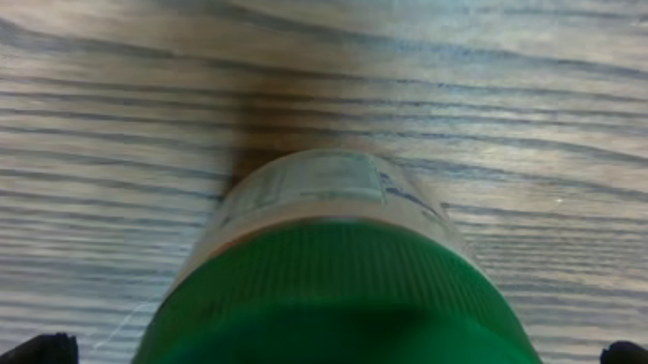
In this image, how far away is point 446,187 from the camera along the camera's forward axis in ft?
0.48

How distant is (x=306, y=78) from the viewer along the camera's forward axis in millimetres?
140

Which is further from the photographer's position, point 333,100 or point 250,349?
point 333,100

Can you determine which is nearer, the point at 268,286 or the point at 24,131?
the point at 268,286

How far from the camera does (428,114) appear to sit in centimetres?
14.2

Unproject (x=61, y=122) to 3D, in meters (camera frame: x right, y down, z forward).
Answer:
(-0.068, -0.015, 0.143)

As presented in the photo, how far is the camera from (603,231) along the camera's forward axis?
0.495 feet

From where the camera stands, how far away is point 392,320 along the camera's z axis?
0.216ft

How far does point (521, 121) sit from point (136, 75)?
0.328 ft

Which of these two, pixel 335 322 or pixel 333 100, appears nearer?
pixel 335 322

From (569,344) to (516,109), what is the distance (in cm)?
7.2

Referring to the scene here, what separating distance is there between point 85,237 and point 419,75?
9.9 centimetres

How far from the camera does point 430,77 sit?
0.14 metres

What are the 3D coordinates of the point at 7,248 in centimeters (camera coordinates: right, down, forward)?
(-8.6, 1.8, 15.1)

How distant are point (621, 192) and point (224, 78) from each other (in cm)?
11.1

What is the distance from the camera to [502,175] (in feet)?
0.48

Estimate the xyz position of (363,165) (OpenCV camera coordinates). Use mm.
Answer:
(9, -4, 129)

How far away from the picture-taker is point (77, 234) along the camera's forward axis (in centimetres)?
15.0

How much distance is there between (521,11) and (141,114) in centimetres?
10.0

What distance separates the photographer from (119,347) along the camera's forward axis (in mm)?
159

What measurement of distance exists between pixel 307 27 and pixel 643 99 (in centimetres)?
9.0
